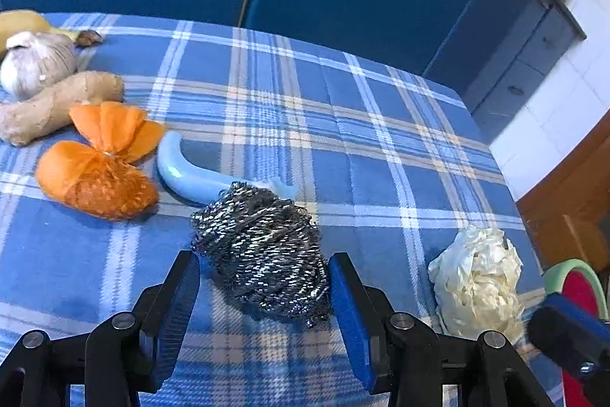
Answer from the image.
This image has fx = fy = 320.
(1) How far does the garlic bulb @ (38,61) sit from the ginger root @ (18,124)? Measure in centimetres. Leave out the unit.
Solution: 4.1
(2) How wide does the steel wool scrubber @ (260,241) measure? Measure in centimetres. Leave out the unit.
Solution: 4.2
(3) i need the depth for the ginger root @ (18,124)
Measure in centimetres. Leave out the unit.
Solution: 13.4
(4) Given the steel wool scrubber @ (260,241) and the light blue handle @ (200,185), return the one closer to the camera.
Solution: steel wool scrubber
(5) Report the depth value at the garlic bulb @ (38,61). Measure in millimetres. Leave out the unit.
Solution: 144
